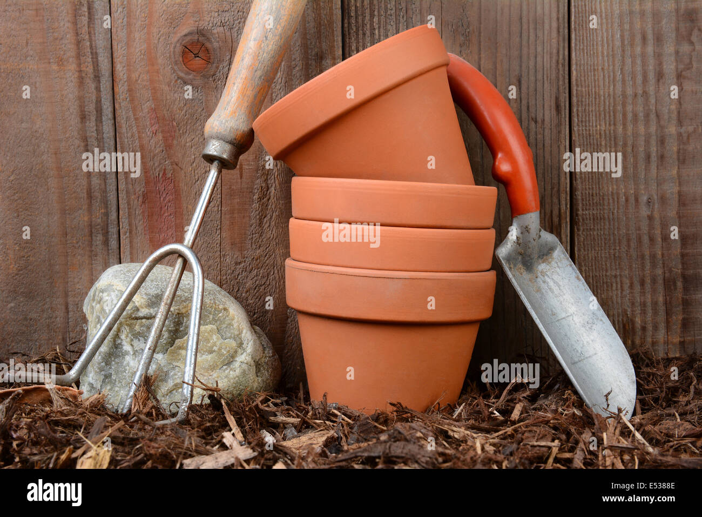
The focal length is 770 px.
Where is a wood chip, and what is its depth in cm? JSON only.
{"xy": [220, 458], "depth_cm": 45.6}
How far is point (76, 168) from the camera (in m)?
0.64
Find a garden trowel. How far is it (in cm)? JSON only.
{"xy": [546, 257], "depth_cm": 57.8}
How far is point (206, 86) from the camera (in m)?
0.64
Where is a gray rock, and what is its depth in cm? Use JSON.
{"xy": [216, 350], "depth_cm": 56.7}
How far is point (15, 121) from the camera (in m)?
0.64
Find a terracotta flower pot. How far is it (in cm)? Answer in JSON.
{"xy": [373, 116], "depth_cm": 51.7}
